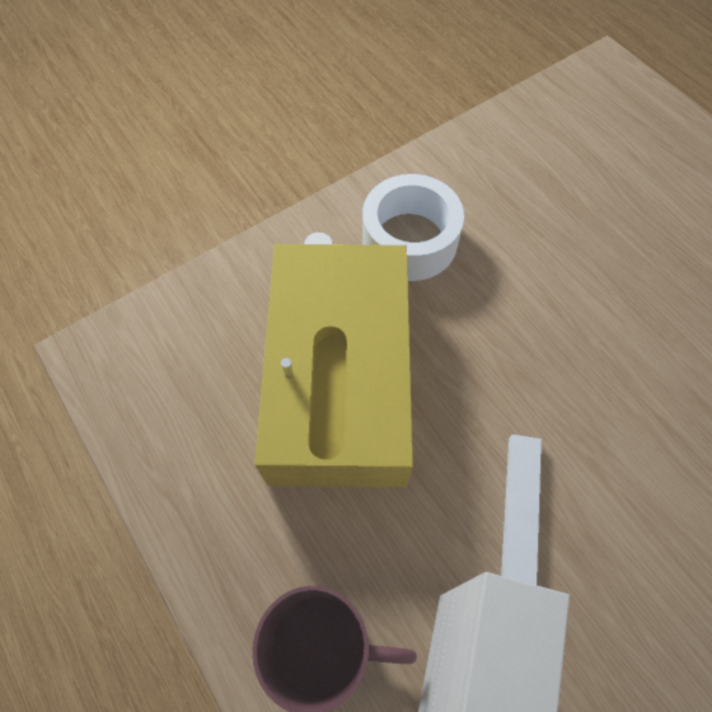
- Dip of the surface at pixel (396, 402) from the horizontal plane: 0°
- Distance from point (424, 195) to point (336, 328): 209 mm
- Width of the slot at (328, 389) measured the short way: 30 mm
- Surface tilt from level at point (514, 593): 0°
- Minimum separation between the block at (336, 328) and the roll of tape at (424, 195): 7 mm
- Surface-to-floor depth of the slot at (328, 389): 21 mm
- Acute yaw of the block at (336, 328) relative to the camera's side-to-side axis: 89°
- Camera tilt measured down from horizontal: 65°
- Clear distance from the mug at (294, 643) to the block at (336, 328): 92 mm
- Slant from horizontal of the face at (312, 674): 0°
